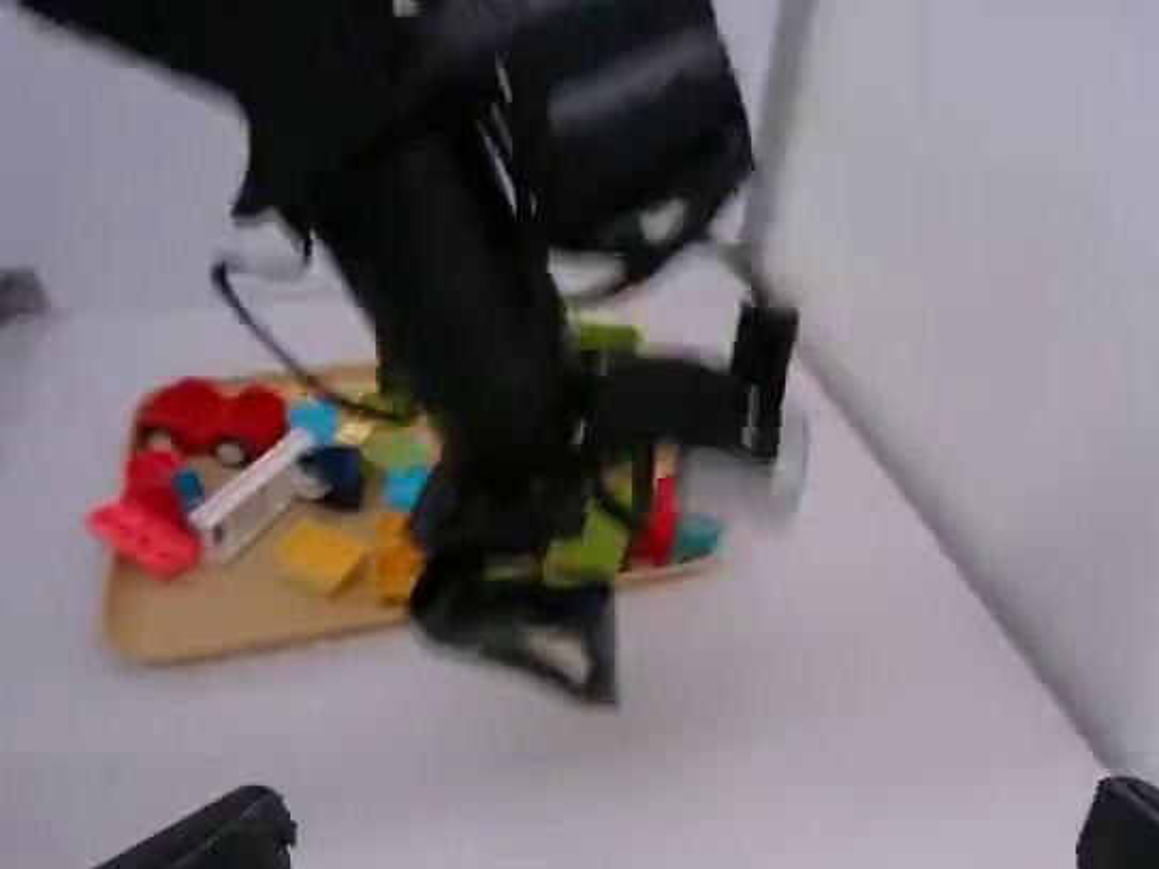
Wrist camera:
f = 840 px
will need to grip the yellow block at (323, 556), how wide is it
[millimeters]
54 mm.

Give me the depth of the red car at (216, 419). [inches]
22.7 in.

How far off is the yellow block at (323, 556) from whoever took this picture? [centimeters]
51.3 cm.

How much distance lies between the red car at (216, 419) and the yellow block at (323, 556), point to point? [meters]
0.152 m.

